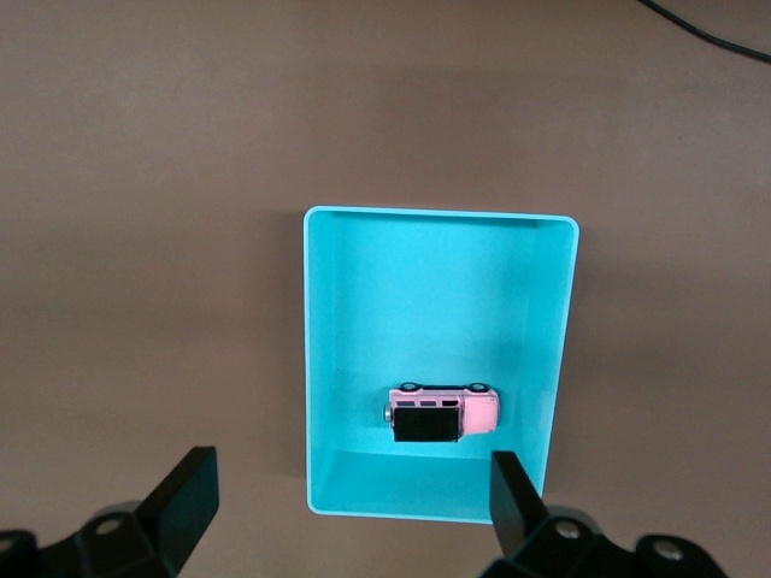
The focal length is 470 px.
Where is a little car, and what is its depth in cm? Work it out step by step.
Position in the image: (422, 412)
Edges: (384, 411), (499, 411)
Size in pixels = 499 − 384 = 115 px
True size ≈ 12.4 cm
Distance = focal length × true size / size in pixels = 470 × 12.4 / 115 = 50.7 cm
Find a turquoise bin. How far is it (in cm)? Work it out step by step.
Position in the image: (448, 298)
Edges: (428, 519), (442, 211)
Size in pixels = √((442 − 428)² + (519 − 211)²) = 308 px
True size ≈ 32.2 cm
Distance = focal length × true size / size in pixels = 470 × 32.2 / 308 = 49.1 cm
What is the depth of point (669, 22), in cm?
44.5
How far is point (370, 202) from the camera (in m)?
0.500
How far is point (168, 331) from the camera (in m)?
0.547
